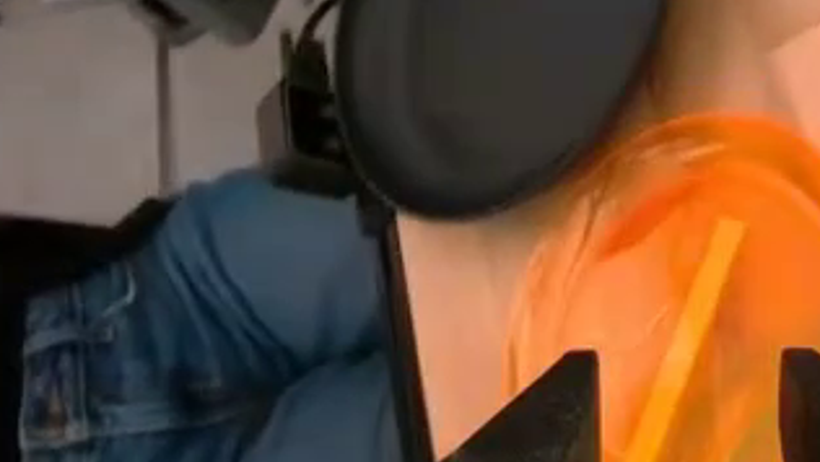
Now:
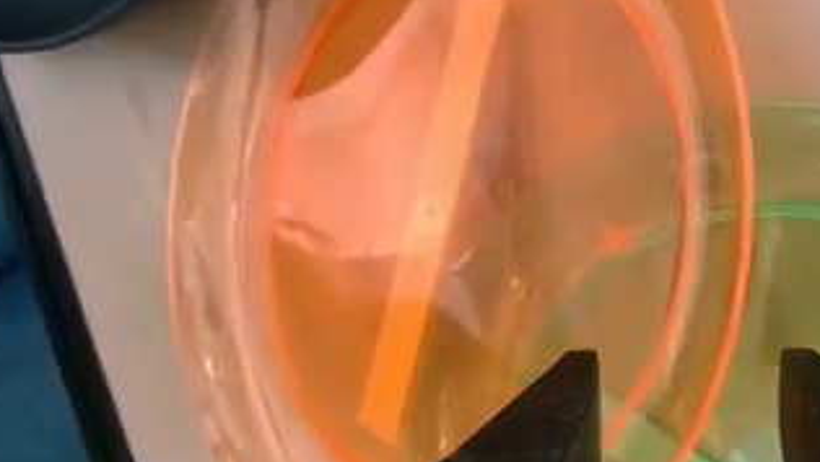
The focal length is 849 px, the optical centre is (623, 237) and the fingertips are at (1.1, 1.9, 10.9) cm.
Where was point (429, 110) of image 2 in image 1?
[688, 289]
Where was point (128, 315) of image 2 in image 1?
[459, 396]
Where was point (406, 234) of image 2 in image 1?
[662, 366]
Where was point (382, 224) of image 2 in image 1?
[647, 358]
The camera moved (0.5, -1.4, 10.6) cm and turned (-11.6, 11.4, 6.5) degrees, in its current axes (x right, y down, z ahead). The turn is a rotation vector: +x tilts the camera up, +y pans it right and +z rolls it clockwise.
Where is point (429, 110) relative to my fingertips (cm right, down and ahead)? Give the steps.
Same point in image 1: (688, 289)
Lens distortion: small
With the camera's turn undone = (688, 289) rotated by (11.6, -11.4, -6.5) degrees = (514, 118)
Parallax in x = 514 - 429 = 85 px
Pixels from centre = 514 - 623 = -109 px
Depth = (focal length * move right - pixels from centre * move ahead) / parallax = (849 * 0.5 - (-109) * 10.6) / 85 = (424.5 - (-1155.4)) / 85 = 1579.9 / 85 = 18.6 cm
Right of the camera = (x - centre x) * depth / focal length = (429 - 623) * 18.6 / 849 = -4.3 cm
Down from the camera = (y - centre y) * depth / focal length = (110 - 237) * 18.6 / 849 = -2.8 cm
Offset = (right, down, depth) - fingertips = (-4.3, -2.8, 18.6) - (1.1, 1.9, 10.9) = (-5.4, -4.7, 7.7) cm
Between the fingers? no
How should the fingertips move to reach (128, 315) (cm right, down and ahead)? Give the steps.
Same point in image 1: (459, 396)
Lens distortion: small
With the camera's turn undone = (459, 396) rotated by (11.6, -11.4, -6.5) degrees = (290, 254)
Parallax in x = 290 - 128 = 162 px
Pixels from centre = 290 - 623 = -333 px
Depth = (focal length * move right - pixels from centre * move ahead) / parallax = (849 * 0.5 - (-333) * 10.6) / 162 = (424.5 - (-3529.8)) / 162 = 3954.3 / 162 = 24.4 cm
Right of the camera ~ -14.4 cm
Down from the camera ~ 2.3 cm
Offset = (right, down, depth) - fingertips = (-14.4, 2.3, 24.4) - (1.1, 1.9, 10.9) = (-15.5, 0.4, 13.5) cm
Between the fingers? no
